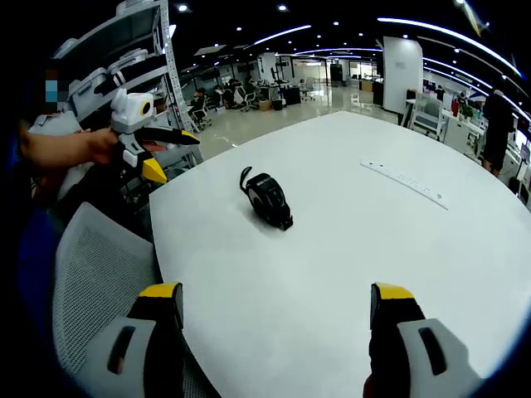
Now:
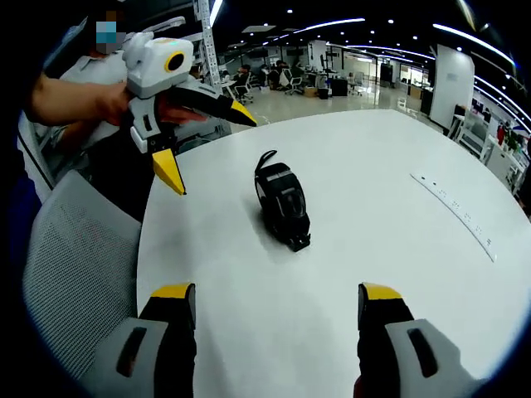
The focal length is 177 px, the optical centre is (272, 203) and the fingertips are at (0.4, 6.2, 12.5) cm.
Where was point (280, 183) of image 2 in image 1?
[266, 185]
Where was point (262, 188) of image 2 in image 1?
[254, 191]
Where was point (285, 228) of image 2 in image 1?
[274, 215]
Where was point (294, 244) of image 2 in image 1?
[283, 226]
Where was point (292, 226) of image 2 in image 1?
[279, 213]
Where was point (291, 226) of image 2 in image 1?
[279, 213]
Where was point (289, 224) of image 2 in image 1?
[278, 211]
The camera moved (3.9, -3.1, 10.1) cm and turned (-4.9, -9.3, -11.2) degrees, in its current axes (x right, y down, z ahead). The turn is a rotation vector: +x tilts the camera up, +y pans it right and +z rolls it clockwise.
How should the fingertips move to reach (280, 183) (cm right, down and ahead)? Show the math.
Match in image 1: (266, 185)
Lens distortion: small
With the camera's turn undone = (266, 185) rotated by (4.9, 9.3, 11.2) degrees = (300, 171)
Parallax in x = 300 − 280 = 20 px
Pixels from centre = 300 − 272 = 28 px
Depth = (focal length × move right − pixels from centre × move ahead) / parallax = (177 × 3.9 − 28 × 10.1) / 20 = (690.3 − 282.8) / 20 = 407.5 / 20 = 20.4 cm
Right of the camera = (x − centre x) × depth / focal length = (280 − 272) × 20.4 / 177 = 0.9 cm
Down from the camera = (y − centre y) × depth / focal length = (183 − 203) × 20.4 / 177 = -2.3 cm
Offset = (right, down, depth) − fingertips = (0.9, -2.3, 20.4) − (0.4, 6.2, 12.5) = (0.5, -8.5, 7.9) cm
Between the fingers? no
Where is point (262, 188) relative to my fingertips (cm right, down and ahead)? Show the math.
Match in image 1: (254, 191)
Lens distortion: small
With the camera's turn undone = (254, 191) rotated by (4.9, 9.3, 11.2) degrees = (287, 175)
Parallax in x = 287 − 262 = 25 px
Pixels from centre = 287 − 272 = 15 px
Depth = (focal length × move right − pixels from centre × move ahead) / parallax = (177 × 3.9 − 15 × 10.1) / 25 = (690.3 − 151.5) / 25 = 538.8 / 25 = 21.6 cm
Right of the camera = (x − centre x) × depth / focal length = (262 − 272) × 21.6 / 177 = -1.2 cm
Down from the camera = (y − centre y) × depth / focal length = (188 − 203) × 21.6 / 177 = -1.8 cm
Offset = (right, down, depth) − fingertips = (-1.2, -1.8, 21.6) − (0.4, 6.2, 12.5) = (-1.6, -8.0, 9.1) cm
Between the fingers? no
